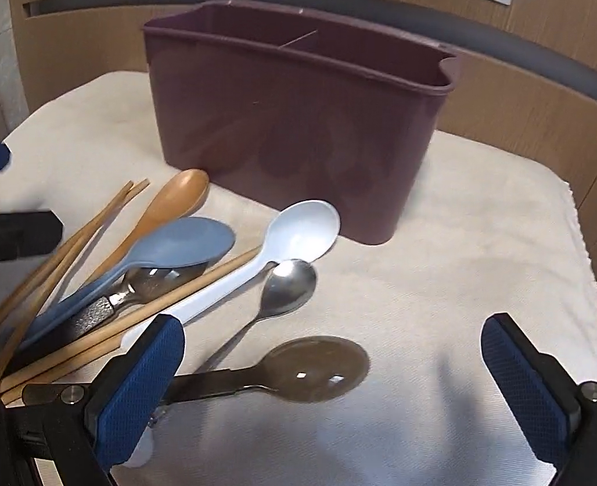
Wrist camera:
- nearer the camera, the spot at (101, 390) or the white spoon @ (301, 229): The spot at (101, 390)
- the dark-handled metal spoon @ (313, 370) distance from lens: 14.0 centimeters
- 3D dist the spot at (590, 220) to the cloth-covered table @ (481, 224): 22.0 centimeters
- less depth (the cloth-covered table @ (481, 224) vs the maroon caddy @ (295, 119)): The maroon caddy
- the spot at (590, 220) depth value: 29.4 centimeters
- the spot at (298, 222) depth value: 17.6 centimeters
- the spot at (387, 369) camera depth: 14.5 centimeters
